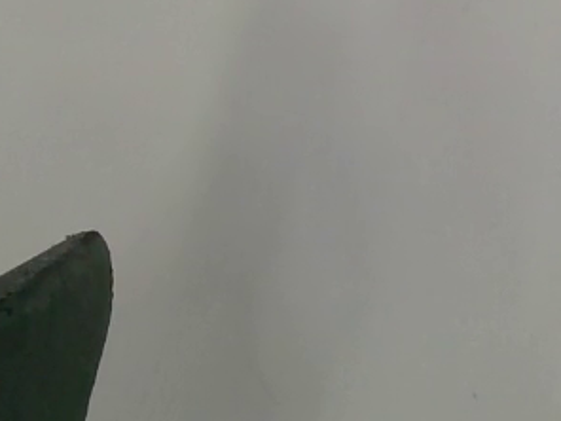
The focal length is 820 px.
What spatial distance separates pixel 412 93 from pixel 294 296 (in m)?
0.08

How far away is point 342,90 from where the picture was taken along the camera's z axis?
0.926 ft

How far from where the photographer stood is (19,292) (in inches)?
4.48

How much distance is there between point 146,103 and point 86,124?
2.2 centimetres

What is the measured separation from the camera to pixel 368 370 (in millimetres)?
234

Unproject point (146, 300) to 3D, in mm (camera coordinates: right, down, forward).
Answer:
(-39, 27, 252)

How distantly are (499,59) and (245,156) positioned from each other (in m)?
0.10

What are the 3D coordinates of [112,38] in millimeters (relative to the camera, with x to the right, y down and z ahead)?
(-61, -64, 304)

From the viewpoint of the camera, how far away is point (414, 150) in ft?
0.88

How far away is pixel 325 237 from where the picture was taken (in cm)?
25.6

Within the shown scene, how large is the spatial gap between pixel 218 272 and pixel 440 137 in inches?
3.36

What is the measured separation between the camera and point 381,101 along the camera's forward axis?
0.912 ft

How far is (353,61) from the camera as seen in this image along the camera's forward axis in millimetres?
288

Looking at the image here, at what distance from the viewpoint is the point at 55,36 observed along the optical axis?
0.31 meters

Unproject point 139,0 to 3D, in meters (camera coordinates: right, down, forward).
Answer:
(-0.053, -0.080, 0.312)

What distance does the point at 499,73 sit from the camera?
279 millimetres

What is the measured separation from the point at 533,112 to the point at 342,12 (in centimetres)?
8.1

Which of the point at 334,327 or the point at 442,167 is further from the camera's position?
the point at 442,167
